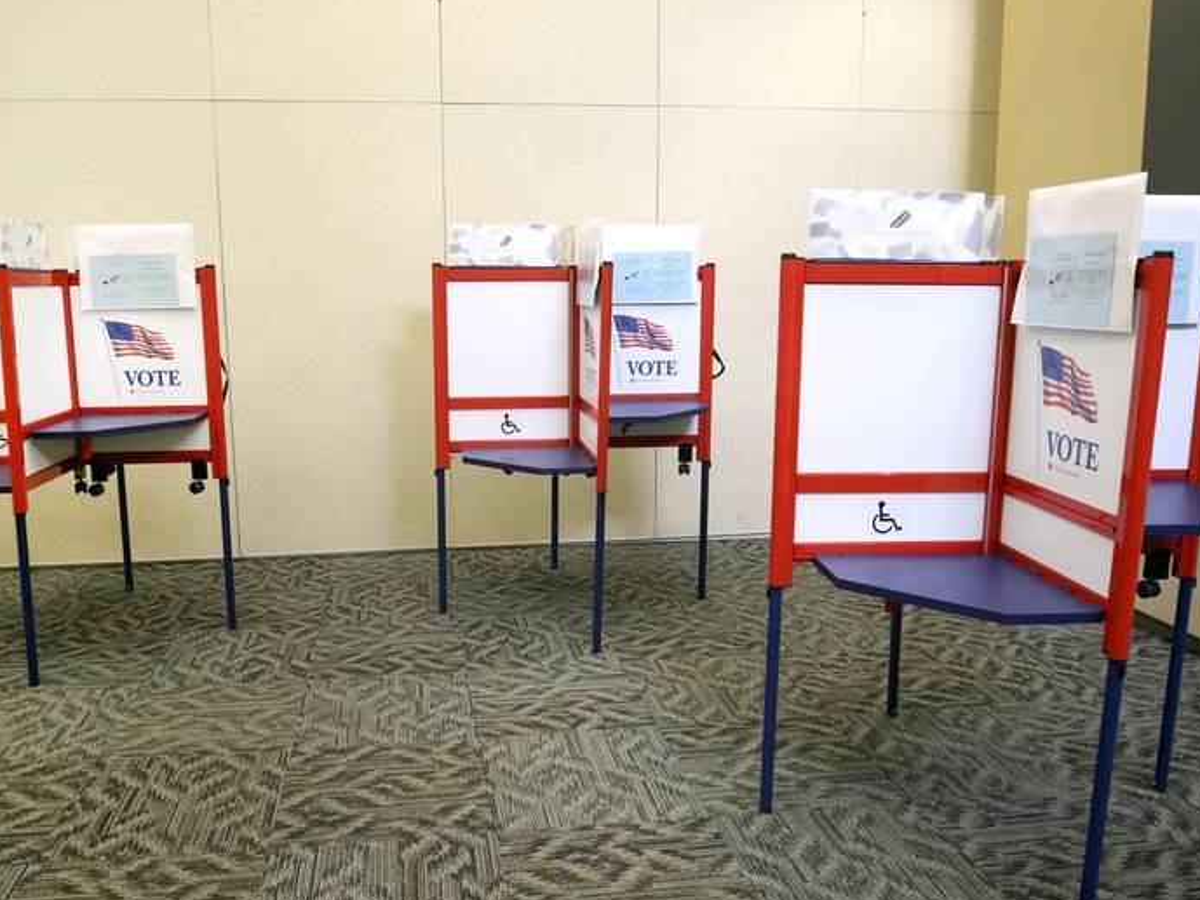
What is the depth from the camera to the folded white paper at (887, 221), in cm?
222.3
